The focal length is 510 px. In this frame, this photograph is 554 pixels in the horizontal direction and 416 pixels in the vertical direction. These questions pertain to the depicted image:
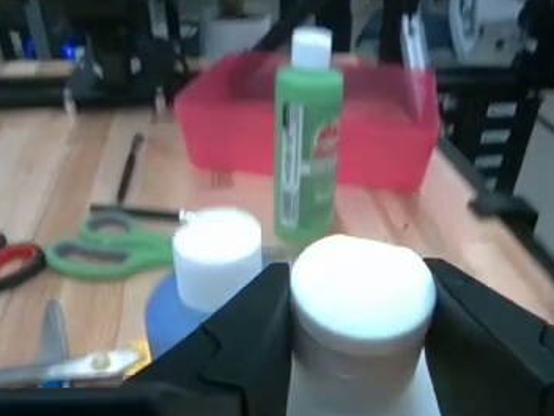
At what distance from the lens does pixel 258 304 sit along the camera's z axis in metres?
0.083

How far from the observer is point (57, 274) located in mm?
396

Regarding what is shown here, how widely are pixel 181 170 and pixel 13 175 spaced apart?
164 millimetres

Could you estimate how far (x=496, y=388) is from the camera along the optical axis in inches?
2.74

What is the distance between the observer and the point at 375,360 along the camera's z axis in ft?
0.294

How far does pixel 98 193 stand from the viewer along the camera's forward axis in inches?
19.42

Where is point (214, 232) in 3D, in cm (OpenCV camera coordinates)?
(-1.9, 0.8, 16.4)

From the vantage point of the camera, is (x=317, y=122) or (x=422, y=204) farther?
(x=422, y=204)

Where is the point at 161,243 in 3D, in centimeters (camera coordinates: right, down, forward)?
(-9.1, 2.8, 41.4)

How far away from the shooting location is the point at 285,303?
3.45 inches

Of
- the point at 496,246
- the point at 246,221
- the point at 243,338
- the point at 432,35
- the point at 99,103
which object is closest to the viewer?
the point at 243,338

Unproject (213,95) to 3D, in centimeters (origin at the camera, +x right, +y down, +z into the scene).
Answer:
(-7.2, -12.9, 59.1)

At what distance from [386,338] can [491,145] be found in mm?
748

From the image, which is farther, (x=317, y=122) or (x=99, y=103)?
(x=99, y=103)

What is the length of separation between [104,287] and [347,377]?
1.058 ft

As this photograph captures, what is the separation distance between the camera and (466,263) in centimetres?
40.3

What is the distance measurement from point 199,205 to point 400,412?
0.388 m

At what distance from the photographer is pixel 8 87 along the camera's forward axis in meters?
0.674

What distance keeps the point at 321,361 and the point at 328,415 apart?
0.047 feet

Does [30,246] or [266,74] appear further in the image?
[266,74]

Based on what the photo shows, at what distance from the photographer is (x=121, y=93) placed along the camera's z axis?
2.127ft

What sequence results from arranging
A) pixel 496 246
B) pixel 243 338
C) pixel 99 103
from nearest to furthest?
1. pixel 243 338
2. pixel 496 246
3. pixel 99 103

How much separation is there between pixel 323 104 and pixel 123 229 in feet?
0.661
